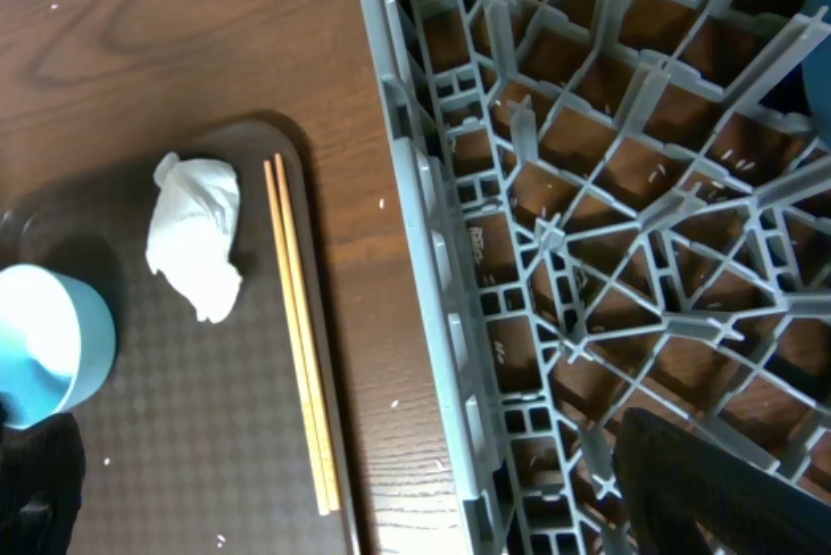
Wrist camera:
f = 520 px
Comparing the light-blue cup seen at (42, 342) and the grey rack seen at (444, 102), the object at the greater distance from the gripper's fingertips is the light-blue cup.
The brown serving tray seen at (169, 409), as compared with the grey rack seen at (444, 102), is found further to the left in the image.
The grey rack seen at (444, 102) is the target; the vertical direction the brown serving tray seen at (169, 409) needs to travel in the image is up.
